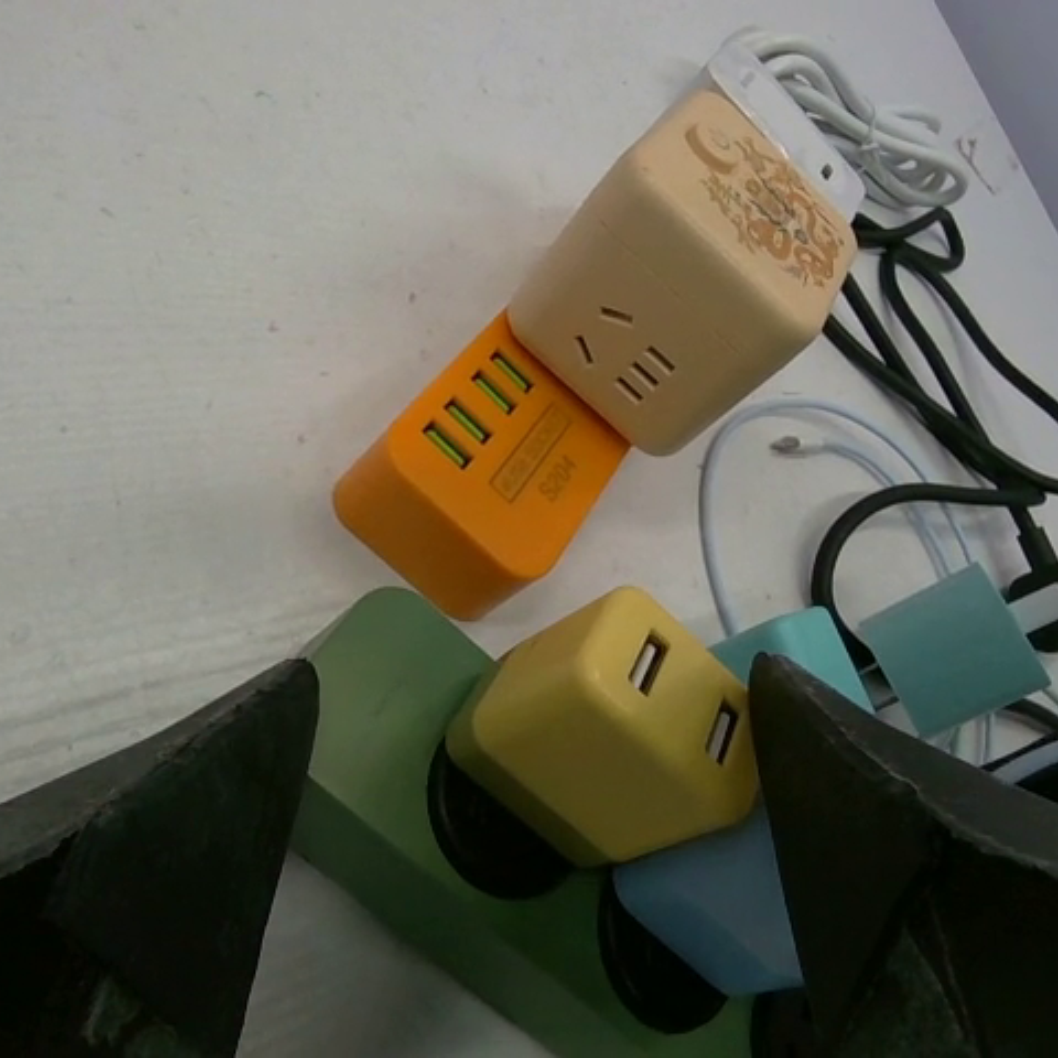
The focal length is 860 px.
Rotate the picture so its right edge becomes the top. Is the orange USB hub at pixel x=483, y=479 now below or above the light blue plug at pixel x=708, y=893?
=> below
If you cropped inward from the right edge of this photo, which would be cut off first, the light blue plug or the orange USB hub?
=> the light blue plug
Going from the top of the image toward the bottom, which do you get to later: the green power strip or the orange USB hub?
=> the green power strip
